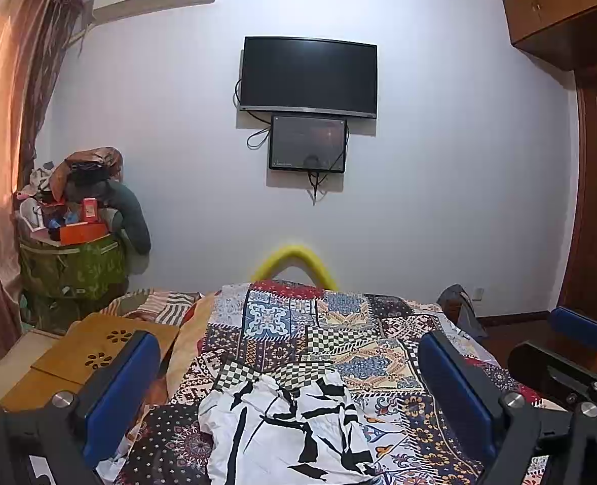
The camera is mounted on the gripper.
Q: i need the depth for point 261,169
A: 166.0 centimeters.
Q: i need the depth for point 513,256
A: 184.2 centimeters.
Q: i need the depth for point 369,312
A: 96.1 centimeters.
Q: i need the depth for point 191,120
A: 158.5 centimeters.
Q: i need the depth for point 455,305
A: 117.7 centimeters.
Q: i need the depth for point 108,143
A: 157.6 centimeters.
